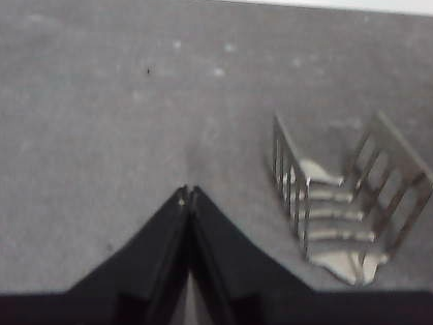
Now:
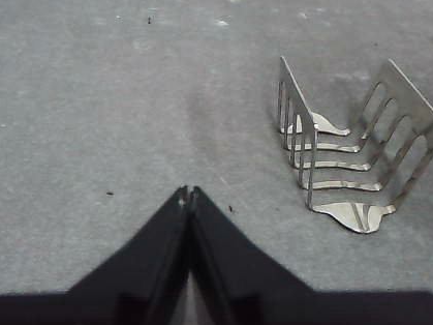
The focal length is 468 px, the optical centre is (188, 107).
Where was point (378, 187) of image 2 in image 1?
[373, 237]
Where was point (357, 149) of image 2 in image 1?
[351, 198]
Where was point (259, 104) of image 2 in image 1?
[256, 153]
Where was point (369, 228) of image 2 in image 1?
[365, 278]
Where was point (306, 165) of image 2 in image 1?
[301, 213]
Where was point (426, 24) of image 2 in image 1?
[416, 70]
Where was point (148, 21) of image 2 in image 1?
[147, 72]
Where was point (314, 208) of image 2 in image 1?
[311, 258]
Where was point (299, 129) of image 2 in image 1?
[293, 180]
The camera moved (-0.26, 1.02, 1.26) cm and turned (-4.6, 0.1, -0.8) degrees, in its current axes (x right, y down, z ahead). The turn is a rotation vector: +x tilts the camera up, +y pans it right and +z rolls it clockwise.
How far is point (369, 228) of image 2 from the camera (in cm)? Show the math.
Same point in image 1: (365, 278)
Lens distortion: small
With the camera's turn undone = (365, 278) rotated by (4.6, -0.1, 0.8) degrees = (357, 239)
Parallax in x = 357 - 369 = -12 px
Pixels from centre = 357 - 188 = 169 px
Depth = (focal length × move right - pixels from centre × move ahead) / parallax = (468 × (-0.26) - 169 × 1.26) / (-12) = (-121.68 - 212.94) / (-12) = -334.62 / (-12) = 27.9 cm
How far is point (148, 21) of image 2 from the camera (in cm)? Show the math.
Same point in image 1: (147, 72)
Lens distortion: small
With the camera's turn undone = (147, 72) rotated by (4.6, -0.1, 0.8) degrees = (147, 33)
Parallax in y = 33 - 21 = 12 px
Pixels from centre = 33 - 107 = -74 px
Depth = (focal length × move down - pixels from centre × move ahead) / parallax = (468 × 1.02 - (-74) × 1.26) / 12 = (477.36 - (-93.24)) / 12 = 570.6 / 12 = 47.6 cm
